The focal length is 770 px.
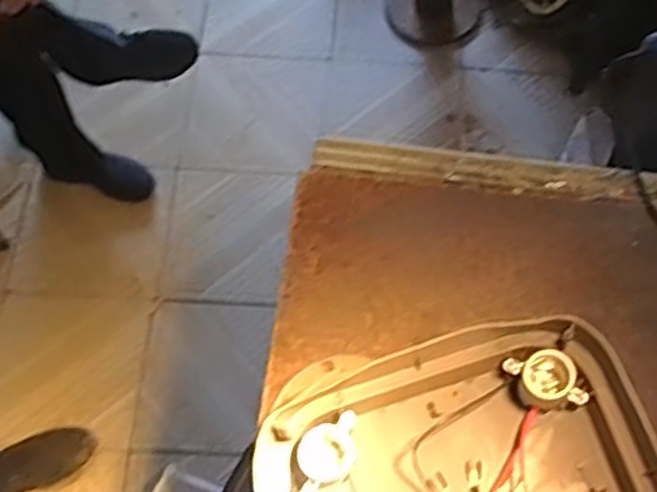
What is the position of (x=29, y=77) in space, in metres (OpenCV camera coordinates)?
(-0.499, -0.282, 1.403)

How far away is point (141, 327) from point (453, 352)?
41.46 inches

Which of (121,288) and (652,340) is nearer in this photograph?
(652,340)

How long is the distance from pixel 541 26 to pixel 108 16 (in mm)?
956

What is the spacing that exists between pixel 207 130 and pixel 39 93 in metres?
0.340

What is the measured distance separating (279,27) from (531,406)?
4.570ft

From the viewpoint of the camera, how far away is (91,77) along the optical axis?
144.5 centimetres

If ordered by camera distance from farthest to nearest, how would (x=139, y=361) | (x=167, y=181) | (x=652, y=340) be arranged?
(x=167, y=181)
(x=139, y=361)
(x=652, y=340)

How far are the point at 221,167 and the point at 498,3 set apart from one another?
79.6 centimetres

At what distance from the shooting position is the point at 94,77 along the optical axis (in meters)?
1.447

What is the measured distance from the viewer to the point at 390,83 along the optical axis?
1.702 meters

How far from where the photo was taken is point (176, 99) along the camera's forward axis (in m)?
1.694

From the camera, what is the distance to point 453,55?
68.43 inches

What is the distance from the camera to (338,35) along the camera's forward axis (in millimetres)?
1769

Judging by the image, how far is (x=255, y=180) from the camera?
1598mm

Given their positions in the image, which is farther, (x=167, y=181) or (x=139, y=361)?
(x=167, y=181)

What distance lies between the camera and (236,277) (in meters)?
1.525

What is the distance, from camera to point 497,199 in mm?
725

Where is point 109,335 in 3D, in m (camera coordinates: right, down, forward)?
(-0.403, 0.171, 1.494)

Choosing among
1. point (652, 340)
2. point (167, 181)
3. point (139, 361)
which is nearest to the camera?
point (652, 340)

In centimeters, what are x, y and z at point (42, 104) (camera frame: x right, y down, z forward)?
(-49.4, -24.4, 144.7)

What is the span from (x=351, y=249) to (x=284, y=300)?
0.077m
